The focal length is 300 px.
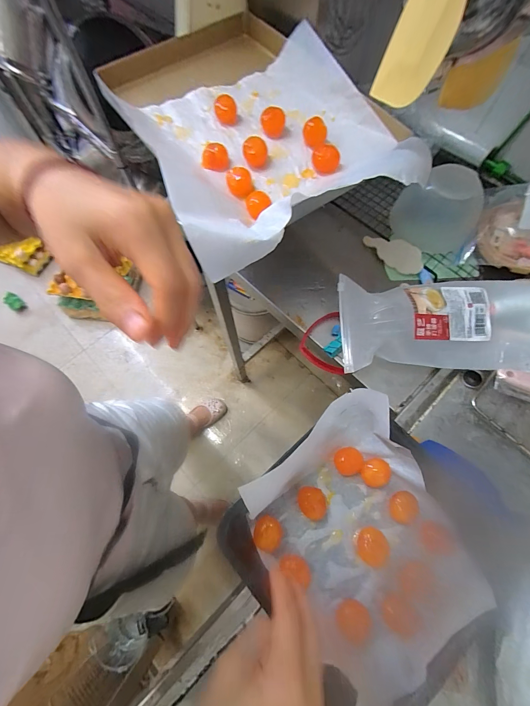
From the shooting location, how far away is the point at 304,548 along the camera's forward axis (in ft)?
1.070

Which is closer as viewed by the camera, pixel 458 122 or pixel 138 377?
pixel 458 122

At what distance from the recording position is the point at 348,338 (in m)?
0.400

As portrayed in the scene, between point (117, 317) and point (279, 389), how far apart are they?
3.873 feet

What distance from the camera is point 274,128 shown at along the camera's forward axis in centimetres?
40.5

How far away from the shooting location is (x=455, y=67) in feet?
1.080

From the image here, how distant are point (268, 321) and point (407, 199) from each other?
2.255 feet

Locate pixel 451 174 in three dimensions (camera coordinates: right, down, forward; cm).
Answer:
(26.3, -25.1, 44.2)

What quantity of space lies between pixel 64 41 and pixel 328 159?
1.581ft

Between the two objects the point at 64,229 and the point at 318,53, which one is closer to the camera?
the point at 64,229

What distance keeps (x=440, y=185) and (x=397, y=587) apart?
51.2 centimetres

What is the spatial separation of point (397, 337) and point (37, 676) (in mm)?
1071

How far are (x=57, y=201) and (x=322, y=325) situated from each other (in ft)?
1.135

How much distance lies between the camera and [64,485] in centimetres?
22.1

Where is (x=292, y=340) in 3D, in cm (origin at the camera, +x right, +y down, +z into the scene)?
(11.7, -4.9, 132.3)

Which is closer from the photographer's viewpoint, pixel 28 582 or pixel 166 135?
pixel 28 582

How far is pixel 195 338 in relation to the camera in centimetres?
135.8

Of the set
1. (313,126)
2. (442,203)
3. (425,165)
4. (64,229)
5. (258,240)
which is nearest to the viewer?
(64,229)

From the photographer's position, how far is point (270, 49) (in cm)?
47.7

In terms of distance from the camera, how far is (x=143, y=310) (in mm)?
165

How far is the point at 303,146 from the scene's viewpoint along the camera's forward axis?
390 mm

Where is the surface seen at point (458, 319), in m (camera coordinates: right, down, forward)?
(0.251, -0.043, 0.401)

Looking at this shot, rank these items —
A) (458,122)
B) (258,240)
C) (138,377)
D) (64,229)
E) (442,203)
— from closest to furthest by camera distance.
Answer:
(64,229) < (258,240) < (442,203) < (458,122) < (138,377)
